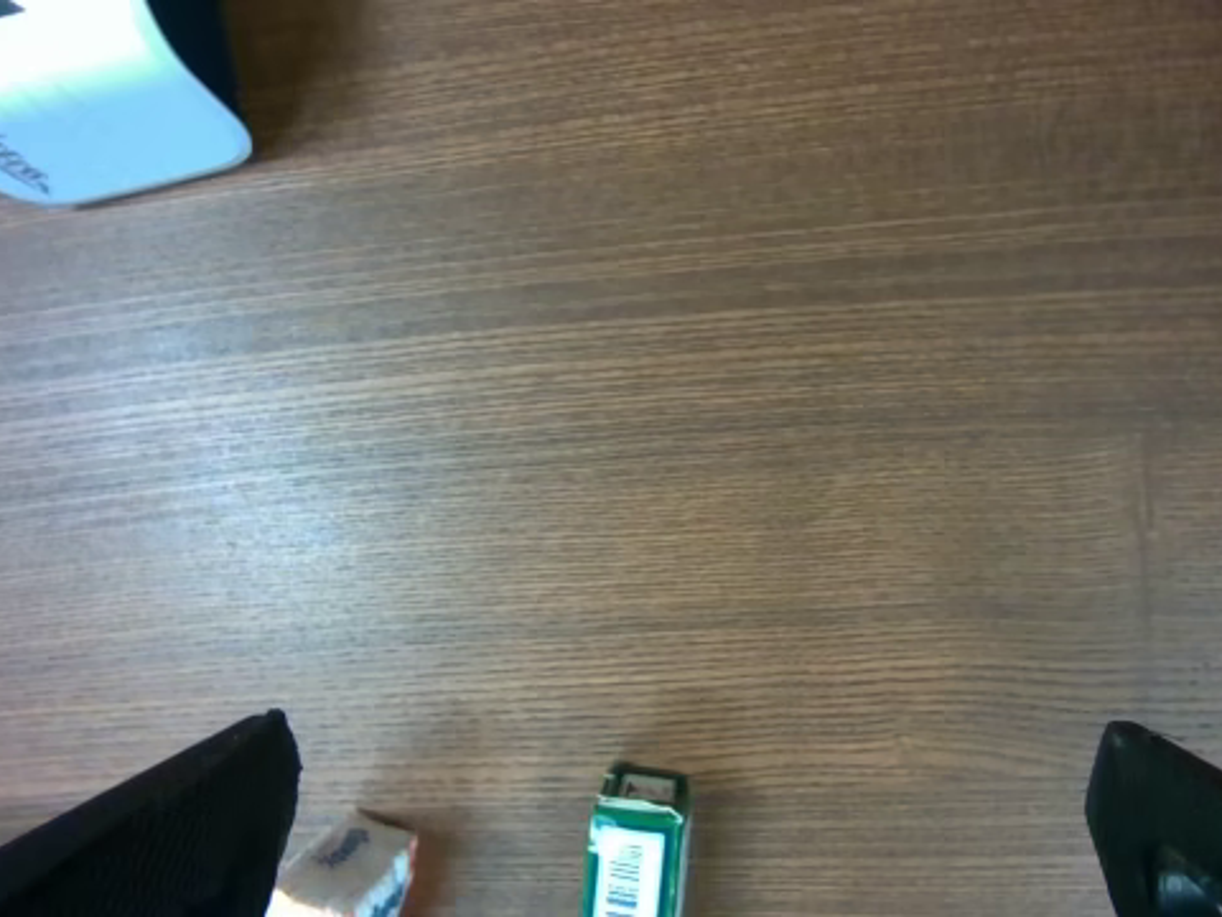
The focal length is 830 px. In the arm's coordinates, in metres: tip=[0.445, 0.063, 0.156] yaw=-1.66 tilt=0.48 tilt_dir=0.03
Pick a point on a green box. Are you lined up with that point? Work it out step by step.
Green box: at (640, 813)
Where the gripper would land: (724, 596)
Offset right in the picture: about -0.022 m
Offset up in the picture: about -0.057 m
Picture right, in the arm's axes = (cos(yaw), sin(yaw)) = (cos(-1.66), sin(-1.66)) = (-0.089, -0.996)
Picture up, in the arm's axes = (-sin(yaw), cos(yaw)) = (0.996, -0.089)
Move = offset right * picture right + offset up * picture up = -0.022 * (-0.089, -0.996) + (-0.057) * (0.996, -0.089) = (-0.055, 0.027) m
Goal = tip + move = (0.445, 0.063) + (-0.055, 0.027) = (0.390, 0.090) m
Length of the move = sqrt((-0.055)^2 + 0.027^2) = 0.061 m
Lined up (within 0.02 m)? 0.061 >= 0.02, so no
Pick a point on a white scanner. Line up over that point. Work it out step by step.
White scanner: at (64, 98)
Where the gripper would land: (724, 596)
Offset right in the picture: about -0.184 m
Offset up in the picture: about 0.140 m
Picture right, in the arm's axes = (cos(yaw), sin(yaw)) = (cos(-1.66), sin(-1.66)) = (-0.089, -0.996)
Picture up, in the arm's axes = (-sin(yaw), cos(yaw)) = (0.996, -0.089)
Move = offset right * picture right + offset up * picture up = -0.184 * (-0.089, -0.996) + 0.140 * (0.996, -0.089) = (0.156, 0.171) m
Goal = tip + move = (0.445, 0.063) + (0.156, 0.171) = (0.601, 0.234) m
Length of the move = sqrt(0.156^2 + 0.171^2) = 0.231 m
Lined up already (within 0.02 m)? 0.231 >= 0.02, so no
